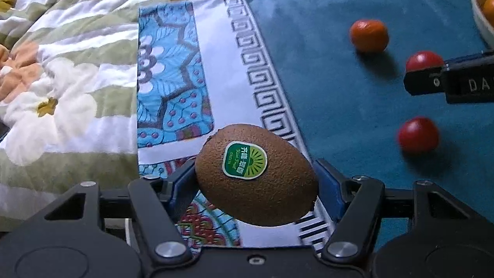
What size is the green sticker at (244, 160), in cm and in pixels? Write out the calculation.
Real span ≈ 1.9 cm
Opposite edges: (223, 158), (267, 164)
Apparent span = √((267 - 223)² + (164 - 158)²) = 44 px
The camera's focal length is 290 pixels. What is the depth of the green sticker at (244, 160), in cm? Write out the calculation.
Depth = focal length × real span / apparent span = 290 × 1.9 / 44 = 12.5 cm
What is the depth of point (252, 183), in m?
0.120
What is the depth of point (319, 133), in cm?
22.5
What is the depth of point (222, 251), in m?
0.063
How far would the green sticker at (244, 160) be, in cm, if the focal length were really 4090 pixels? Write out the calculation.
Depth = focal length × real span / apparent span = 4090 × 1.9 / 44 = 176.6 cm
